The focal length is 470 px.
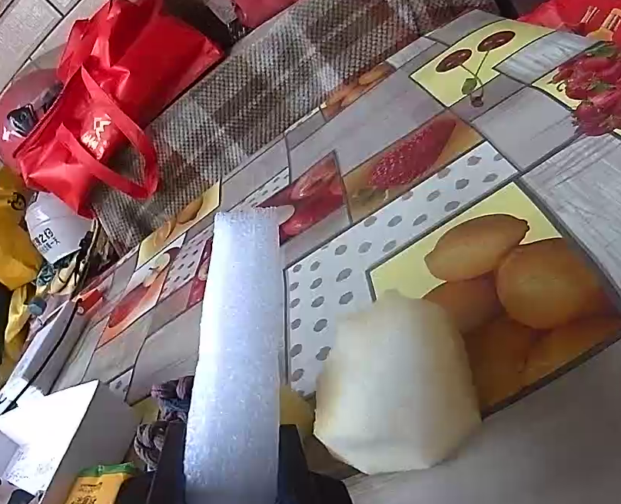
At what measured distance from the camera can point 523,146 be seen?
0.818 feet

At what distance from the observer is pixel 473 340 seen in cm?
18.0

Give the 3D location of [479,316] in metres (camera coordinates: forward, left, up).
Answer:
(0.187, -0.071, -0.025)

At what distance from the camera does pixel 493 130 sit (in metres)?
0.282

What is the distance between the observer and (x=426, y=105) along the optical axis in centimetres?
37.6

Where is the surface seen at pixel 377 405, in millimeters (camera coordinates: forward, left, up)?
(156, -24, -52)

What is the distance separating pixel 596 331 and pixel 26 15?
47.36 inches

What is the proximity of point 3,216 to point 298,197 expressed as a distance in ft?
2.720

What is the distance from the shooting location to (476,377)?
0.546ft

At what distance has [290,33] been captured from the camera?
2.025ft

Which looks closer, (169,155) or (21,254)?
(169,155)

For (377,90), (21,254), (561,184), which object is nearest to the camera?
(561,184)

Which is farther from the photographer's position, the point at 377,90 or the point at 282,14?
the point at 282,14

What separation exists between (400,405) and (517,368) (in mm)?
47

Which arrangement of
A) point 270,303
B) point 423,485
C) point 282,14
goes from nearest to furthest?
point 270,303, point 423,485, point 282,14

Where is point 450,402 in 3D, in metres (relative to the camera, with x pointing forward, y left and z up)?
(0.145, -0.047, -0.047)

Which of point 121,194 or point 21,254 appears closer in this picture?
point 121,194

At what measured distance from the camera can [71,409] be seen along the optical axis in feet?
1.019

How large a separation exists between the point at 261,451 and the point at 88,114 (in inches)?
28.95

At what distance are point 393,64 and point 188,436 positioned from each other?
19.75 inches

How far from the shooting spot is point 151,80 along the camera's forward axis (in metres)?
0.658

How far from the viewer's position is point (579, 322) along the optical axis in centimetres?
15.2

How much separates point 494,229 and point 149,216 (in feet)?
2.205
